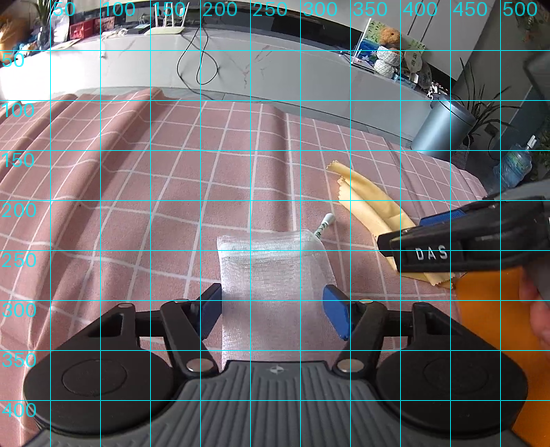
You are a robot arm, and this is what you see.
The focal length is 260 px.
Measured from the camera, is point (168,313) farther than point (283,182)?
no
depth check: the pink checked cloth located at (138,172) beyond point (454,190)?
no
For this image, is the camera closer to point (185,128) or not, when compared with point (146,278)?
no
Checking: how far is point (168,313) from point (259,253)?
about 3.4 in
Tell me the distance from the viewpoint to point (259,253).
about 6.6 in
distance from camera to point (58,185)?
about 7.2 in
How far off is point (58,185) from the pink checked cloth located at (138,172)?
about 3.6 in
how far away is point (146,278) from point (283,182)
about 6.1 in
